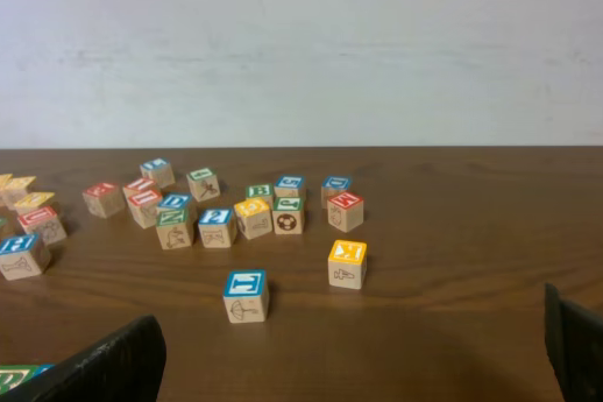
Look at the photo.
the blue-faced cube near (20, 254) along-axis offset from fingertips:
22.2 cm
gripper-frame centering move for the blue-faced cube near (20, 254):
30.2 cm to the left / 11.5 cm down
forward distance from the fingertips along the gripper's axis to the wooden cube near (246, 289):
17.3 cm
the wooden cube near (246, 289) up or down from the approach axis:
down
